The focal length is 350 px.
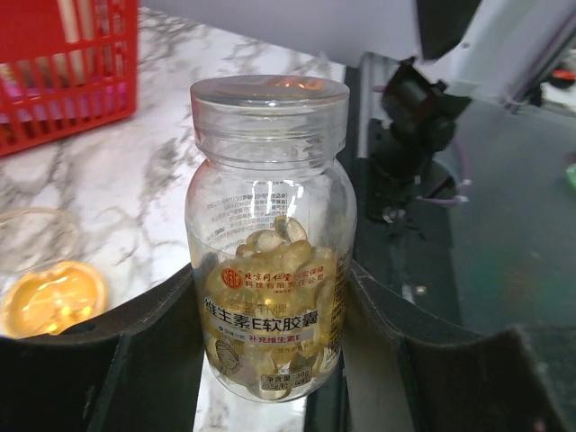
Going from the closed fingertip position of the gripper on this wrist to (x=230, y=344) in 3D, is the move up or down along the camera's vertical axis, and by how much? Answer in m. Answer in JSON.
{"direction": "down", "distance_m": 0.017}

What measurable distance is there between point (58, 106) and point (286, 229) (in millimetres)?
388

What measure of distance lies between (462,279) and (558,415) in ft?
1.372

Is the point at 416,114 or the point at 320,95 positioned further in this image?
the point at 416,114

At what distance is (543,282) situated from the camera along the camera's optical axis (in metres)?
0.430

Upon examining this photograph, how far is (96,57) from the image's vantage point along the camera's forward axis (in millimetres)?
351

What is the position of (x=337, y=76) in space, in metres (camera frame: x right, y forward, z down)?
(0.081, 0.612, -0.250)

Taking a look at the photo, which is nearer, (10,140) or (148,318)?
(148,318)

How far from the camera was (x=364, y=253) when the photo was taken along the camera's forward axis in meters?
0.403

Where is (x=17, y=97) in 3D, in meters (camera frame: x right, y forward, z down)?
(-0.258, 0.330, -0.116)

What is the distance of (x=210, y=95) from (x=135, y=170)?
1.190 feet

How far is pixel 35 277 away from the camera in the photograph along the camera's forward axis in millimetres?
295

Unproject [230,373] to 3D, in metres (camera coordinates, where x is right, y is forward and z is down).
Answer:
(-0.019, 0.110, 0.048)

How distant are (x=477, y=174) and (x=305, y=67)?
0.330 metres

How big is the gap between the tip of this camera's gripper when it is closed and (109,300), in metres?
0.231

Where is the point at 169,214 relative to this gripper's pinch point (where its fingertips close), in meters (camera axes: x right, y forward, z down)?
(-0.123, 0.228, -0.025)

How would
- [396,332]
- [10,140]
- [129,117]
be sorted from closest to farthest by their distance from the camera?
[396,332] < [10,140] < [129,117]

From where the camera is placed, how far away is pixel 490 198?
1.647 feet

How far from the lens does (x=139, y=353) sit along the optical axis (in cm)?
7.5

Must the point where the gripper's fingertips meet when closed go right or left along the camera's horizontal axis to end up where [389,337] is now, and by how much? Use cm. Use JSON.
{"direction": "right", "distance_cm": 2.6}

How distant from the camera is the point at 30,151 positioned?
0.385 m

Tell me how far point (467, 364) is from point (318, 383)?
8.1 centimetres

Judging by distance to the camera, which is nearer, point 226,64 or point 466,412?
point 466,412

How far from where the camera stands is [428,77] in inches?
14.27

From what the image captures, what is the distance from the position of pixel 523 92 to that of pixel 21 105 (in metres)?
0.767

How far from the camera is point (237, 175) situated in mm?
82

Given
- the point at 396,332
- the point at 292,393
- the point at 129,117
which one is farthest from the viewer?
the point at 129,117
